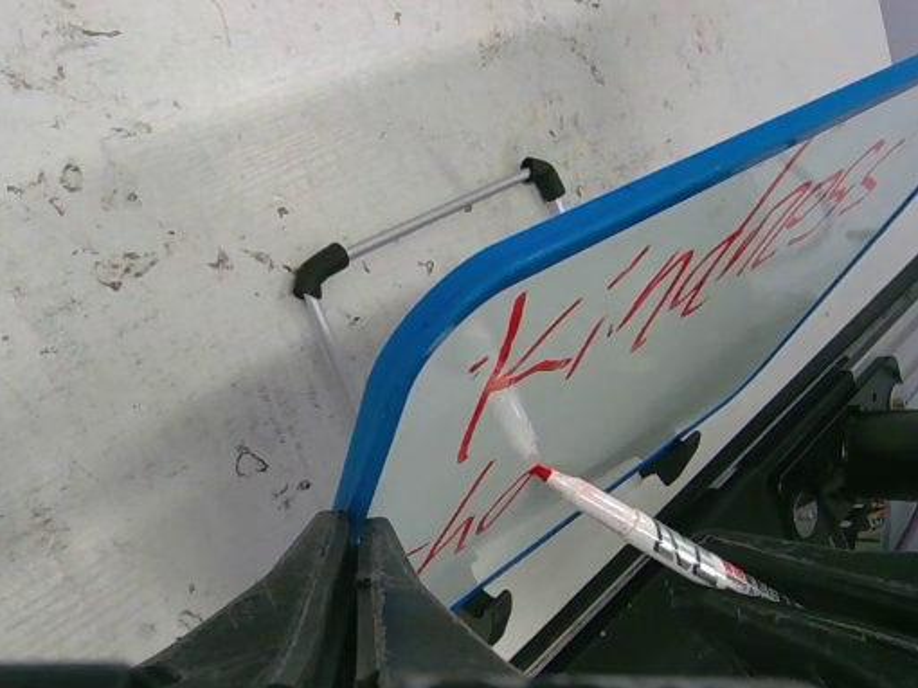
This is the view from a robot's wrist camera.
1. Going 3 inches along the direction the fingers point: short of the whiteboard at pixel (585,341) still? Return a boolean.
false
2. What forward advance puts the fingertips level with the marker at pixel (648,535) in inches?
1.7
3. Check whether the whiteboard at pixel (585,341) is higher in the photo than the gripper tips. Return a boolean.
true
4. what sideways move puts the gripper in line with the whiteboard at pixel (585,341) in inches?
right by 1.8
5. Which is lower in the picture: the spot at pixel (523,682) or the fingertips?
the spot at pixel (523,682)
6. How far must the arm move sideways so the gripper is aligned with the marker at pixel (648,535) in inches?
right by 3.2
